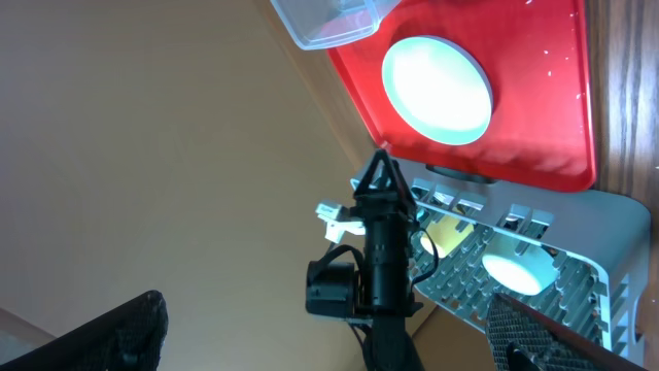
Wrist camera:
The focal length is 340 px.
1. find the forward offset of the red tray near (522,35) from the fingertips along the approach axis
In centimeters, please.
~32.5 cm
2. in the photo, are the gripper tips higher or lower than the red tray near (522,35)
Lower
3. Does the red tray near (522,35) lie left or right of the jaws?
Right
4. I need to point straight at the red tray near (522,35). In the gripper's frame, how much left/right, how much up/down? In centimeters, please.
Right 21.1 cm, up 6.9 cm
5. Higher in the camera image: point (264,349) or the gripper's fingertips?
The gripper's fingertips
